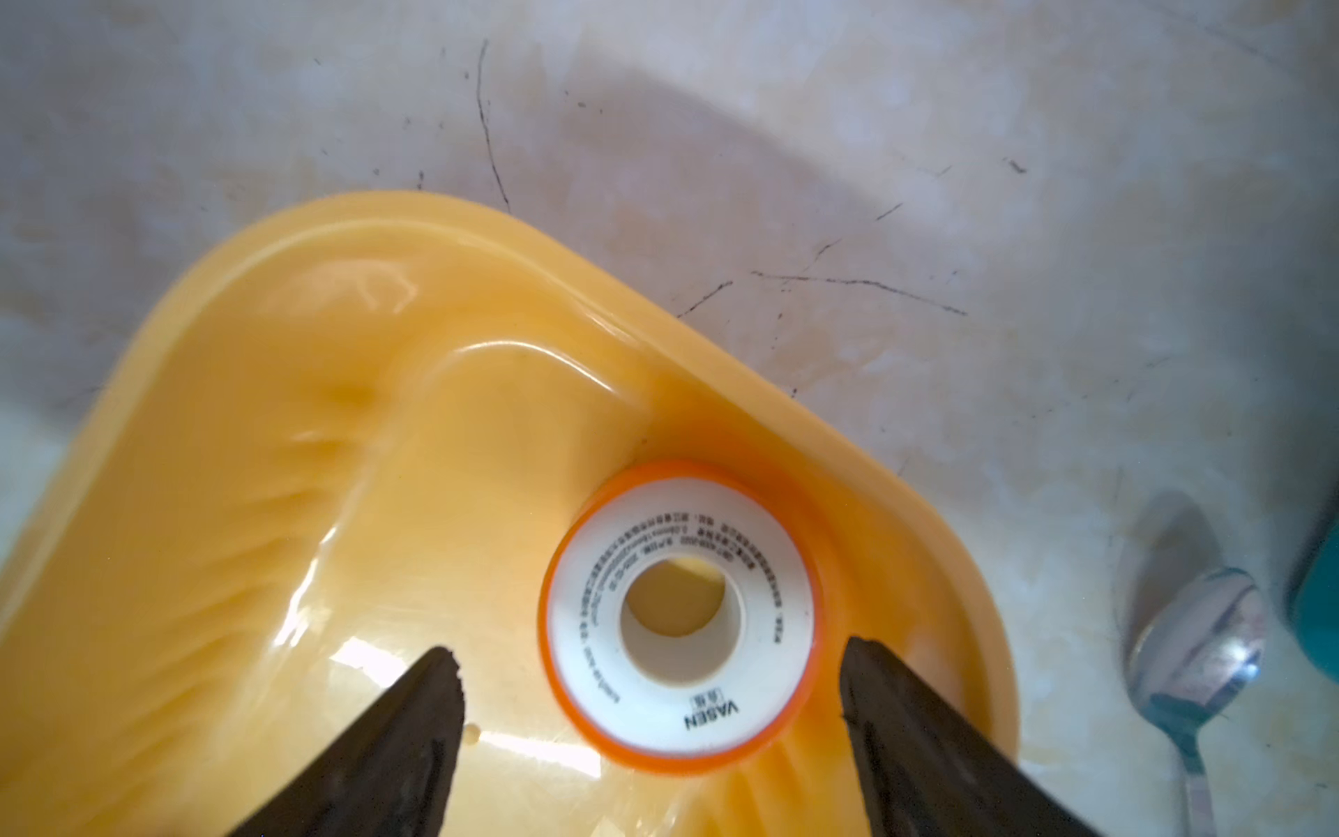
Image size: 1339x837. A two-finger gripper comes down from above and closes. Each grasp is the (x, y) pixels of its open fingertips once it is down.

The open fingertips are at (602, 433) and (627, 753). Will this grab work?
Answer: Yes

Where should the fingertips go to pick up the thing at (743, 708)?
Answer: [[526, 605], [830, 569]]

